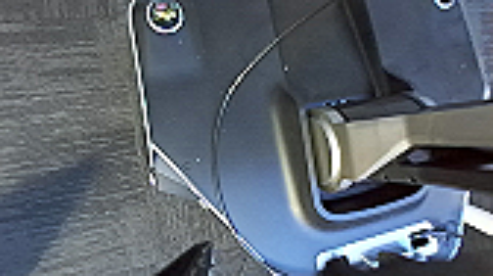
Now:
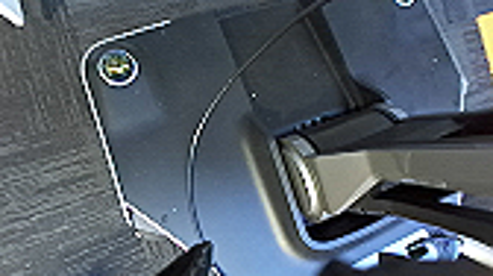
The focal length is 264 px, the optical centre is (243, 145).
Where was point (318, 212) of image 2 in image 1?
[336, 181]
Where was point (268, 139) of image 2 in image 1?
[298, 107]
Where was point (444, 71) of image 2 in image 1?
[469, 76]
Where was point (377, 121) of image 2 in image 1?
[405, 104]
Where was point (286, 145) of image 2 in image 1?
[315, 113]
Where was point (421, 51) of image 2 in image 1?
[451, 54]
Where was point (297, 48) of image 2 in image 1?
[334, 31]
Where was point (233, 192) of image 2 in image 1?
[255, 153]
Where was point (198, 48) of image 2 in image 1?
[242, 11]
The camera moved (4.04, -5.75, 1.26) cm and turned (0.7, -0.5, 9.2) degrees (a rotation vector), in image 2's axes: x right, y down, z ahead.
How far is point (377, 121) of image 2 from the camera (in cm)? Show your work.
In image 1: (405, 104)
Lens distortion: small
Without the rotation = (405, 104) rotated by (-0.7, 0.5, -9.2) degrees = (399, 81)
Parallax in y = 81 - 121 = -40 px
Pixels from centre = 81 - 145 = -64 px
Depth = (focal length * move down - pixels from centre * move ahead) / parallax = (264 * (-5.75) - (-64) * 1.26) / (-40) = (-1518 - (-80.64)) / (-40) = -1437.36 / (-40) = 35.9 cm
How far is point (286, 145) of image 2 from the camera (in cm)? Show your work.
In image 1: (315, 113)
Lens distortion: small
Without the rotation = (315, 113) rotated by (-0.7, 0.5, -9.2) degrees = (312, 105)
Parallax in y = 105 - 145 = -40 px
Pixels from centre = 105 - 145 = -40 px
Depth = (focal length * move down - pixels from centre * move ahead) / parallax = (264 * (-5.75) - (-40) * 1.26) / (-40) = (-1518 - (-50.4)) / (-40) = -1467.6 / (-40) = 36.7 cm
